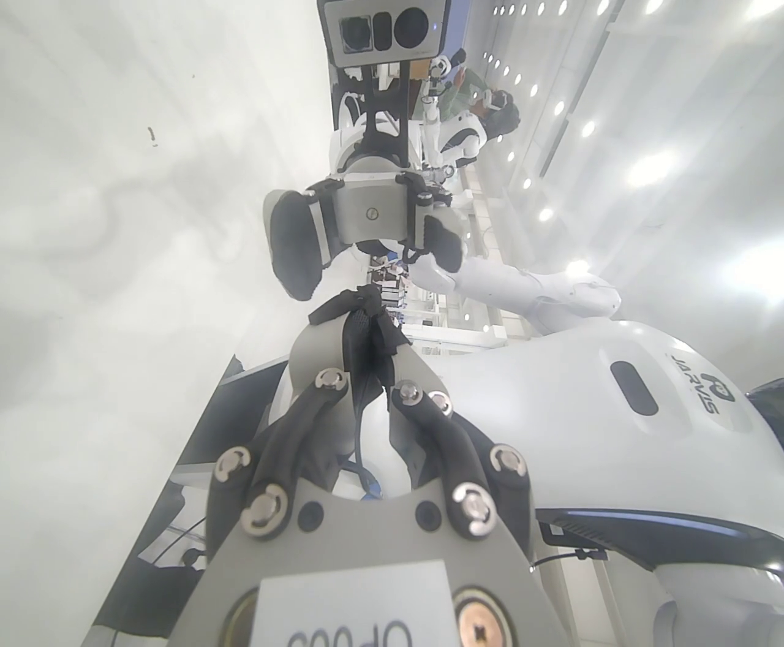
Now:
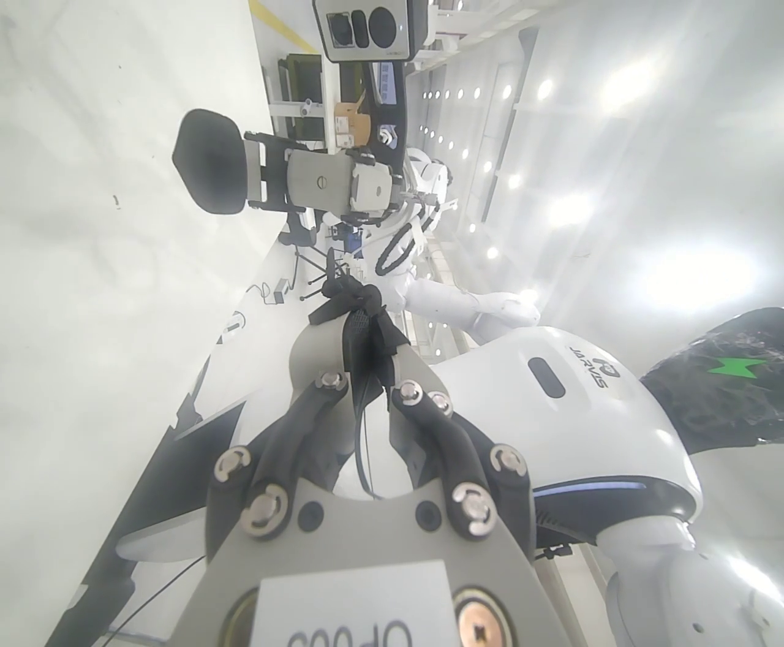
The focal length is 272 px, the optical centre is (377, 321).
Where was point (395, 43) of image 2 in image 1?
moved
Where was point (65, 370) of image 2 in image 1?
[106, 343]
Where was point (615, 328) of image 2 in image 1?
[673, 313]
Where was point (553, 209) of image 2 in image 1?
[630, 167]
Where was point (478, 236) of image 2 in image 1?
[533, 193]
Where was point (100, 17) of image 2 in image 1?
out of view
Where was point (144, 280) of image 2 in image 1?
[187, 238]
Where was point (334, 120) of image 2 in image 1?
hidden
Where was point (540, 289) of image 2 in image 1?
[593, 261]
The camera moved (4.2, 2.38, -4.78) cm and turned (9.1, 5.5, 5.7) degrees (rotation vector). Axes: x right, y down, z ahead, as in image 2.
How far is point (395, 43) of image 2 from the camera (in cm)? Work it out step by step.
Match in image 1: it moved, so can't triangulate
Depth by eye ≈ 17.3 cm
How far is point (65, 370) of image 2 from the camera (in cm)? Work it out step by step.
Match in image 1: (106, 343)
Lens distortion: small
Without the rotation = (106, 343) rotated by (-9.1, -5.5, -5.7) degrees = (43, 425)
Parallax in y = 425 - 370 = 55 px
Pixels from centre = 425 - 321 = 104 px
Depth = (focal length × move down - pixels from centre × move ahead) / parallax = (272 × 2.38 - 104 × (-4.78)) / 55 = (647.36 - (-497.12)) / 55 = 1144.48 / 55 = 20.8 cm
